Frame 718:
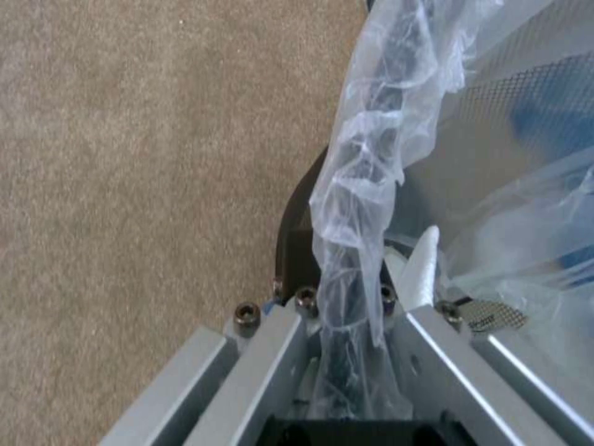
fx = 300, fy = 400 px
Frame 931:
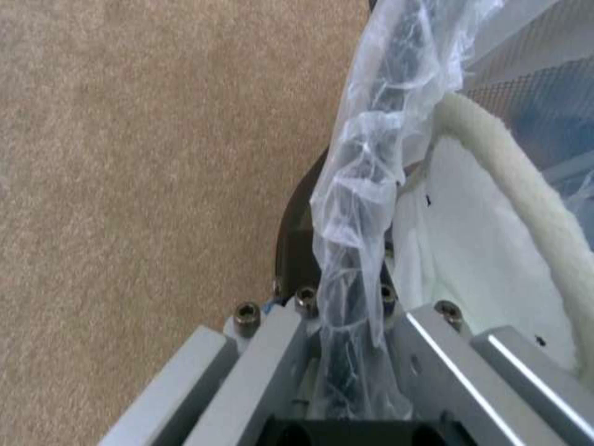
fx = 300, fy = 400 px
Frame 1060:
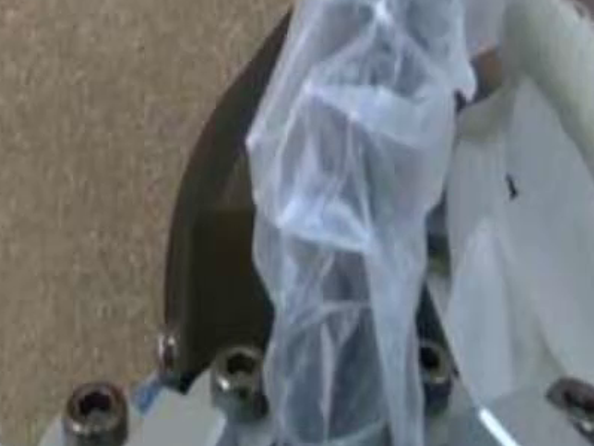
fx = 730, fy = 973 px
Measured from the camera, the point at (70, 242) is 39.3 cm away.
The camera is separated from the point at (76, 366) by 37.7 cm.
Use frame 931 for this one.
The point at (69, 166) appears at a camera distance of 37.1 cm.
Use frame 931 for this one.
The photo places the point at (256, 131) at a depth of 42.7 cm.
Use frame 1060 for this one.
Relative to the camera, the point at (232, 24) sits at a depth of 44.7 cm.
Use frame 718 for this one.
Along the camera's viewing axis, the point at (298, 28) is 46.1 cm out.
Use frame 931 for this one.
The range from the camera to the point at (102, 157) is 38.0 cm.
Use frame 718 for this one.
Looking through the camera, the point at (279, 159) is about 41.9 cm away.
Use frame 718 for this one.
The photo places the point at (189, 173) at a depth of 39.2 cm.
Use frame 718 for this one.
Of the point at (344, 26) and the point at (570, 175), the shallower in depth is the point at (570, 175).
